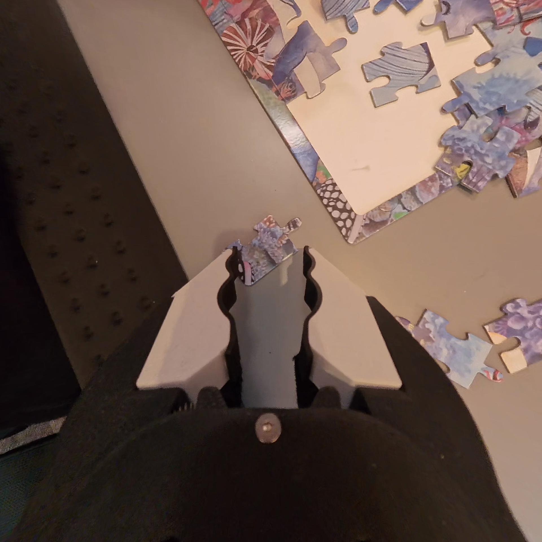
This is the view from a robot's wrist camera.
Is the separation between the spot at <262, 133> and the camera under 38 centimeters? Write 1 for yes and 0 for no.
1
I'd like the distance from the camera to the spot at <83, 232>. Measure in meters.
I'd say 0.162 meters.
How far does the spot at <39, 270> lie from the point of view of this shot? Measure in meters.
Somewhere near 0.163 meters.
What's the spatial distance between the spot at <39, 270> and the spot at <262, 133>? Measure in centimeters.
Best guess: 19.1 centimeters.
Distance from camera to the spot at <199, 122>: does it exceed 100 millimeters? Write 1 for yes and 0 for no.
1
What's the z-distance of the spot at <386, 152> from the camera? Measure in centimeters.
Approximately 16.5 centimeters.
